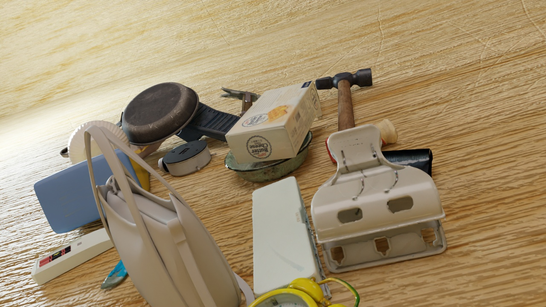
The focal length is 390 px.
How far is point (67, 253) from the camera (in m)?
0.59
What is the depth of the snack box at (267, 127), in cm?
68.2
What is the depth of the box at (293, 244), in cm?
45.9
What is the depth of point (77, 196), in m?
0.68
